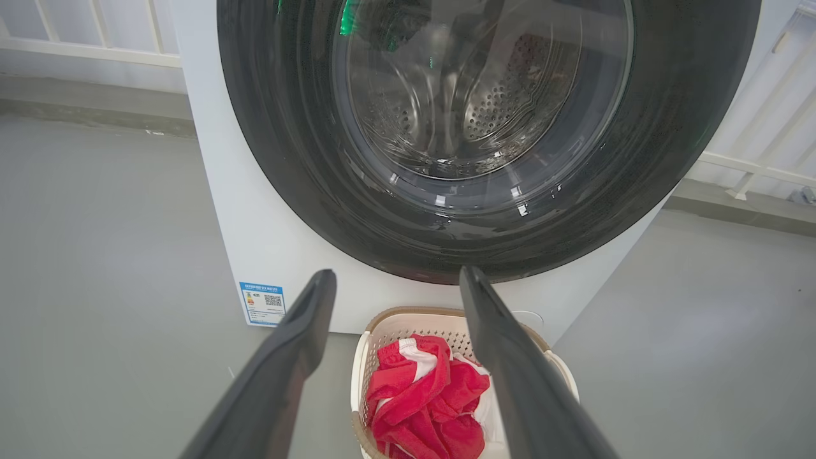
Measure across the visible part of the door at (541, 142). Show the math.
Physical size ≈ 50.4 cm
Edges: (247, 142), (708, 142)
Size in pixels = 708 − 247 = 461 px
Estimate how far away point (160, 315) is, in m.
0.59
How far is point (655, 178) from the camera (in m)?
0.35
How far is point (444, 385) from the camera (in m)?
0.40
